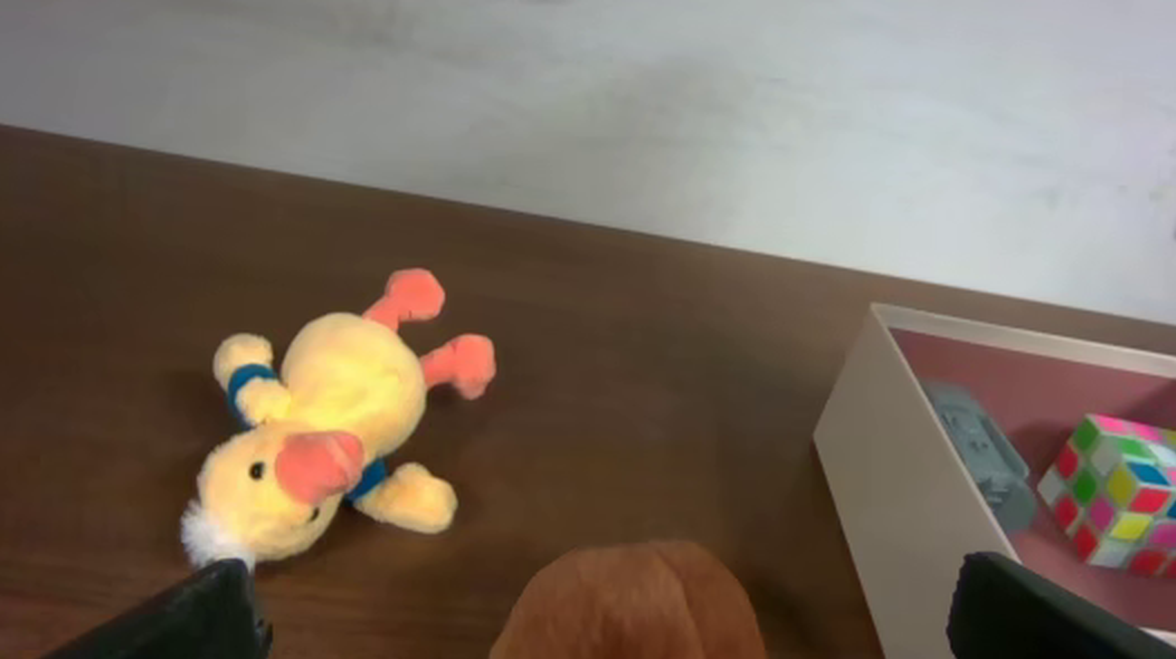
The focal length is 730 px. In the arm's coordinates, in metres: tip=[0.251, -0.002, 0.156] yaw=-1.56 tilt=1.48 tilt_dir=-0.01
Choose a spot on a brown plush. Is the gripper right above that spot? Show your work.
Brown plush: pixel (629, 657)
Where the gripper would land: below the image
Gap right in the image ≈ 0.022 m
Gap up in the image ≈ 0.053 m
Image right, in the arm's axes = (cos(yaw), sin(yaw)) = (cos(-1.56), sin(-1.56)) = (0.011, -1.000)
Image up, in the arm's axes = (-sin(yaw), cos(yaw)) = (1.000, 0.011)
Move = gap right * image right + gap up * image up = 0.022 * (0.011, -1.000) + 0.053 * (1.000, 0.011) = (0.053, -0.021) m
Target = tip + move = (0.251, -0.002) + (0.053, -0.021) = (0.304, -0.023) m
Length of the move = sqrt(0.053^2 + (-0.021)^2) = 0.057 m
Lined up (within 0.02 m)? 0.057 >= 0.02, so no
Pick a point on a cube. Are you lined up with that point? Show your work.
Cube: pixel (1145, 505)
Where the gripper would land: below the image
Gap right in the image ≈ 0.283 m
Gap up in the image ≈ 0.188 m
Image right, in the arm's axes = (cos(yaw), sin(yaw)) = (cos(-1.56), sin(-1.56)) = (0.011, -1.000)
Image up, in the arm's axes = (-sin(yaw), cos(yaw)) = (1.000, 0.011)
Move = gap right * image right + gap up * image up = 0.283 * (0.011, -1.000) + 0.188 * (1.000, 0.011) = (0.191, -0.281) m
Target = tip + move = (0.251, -0.002) + (0.191, -0.281) = (0.442, -0.283) m
Length of the move = sqrt(0.191^2 + (-0.281)^2) = 0.340 m
Lined up (within 0.02 m)? 0.340 >= 0.02, so no
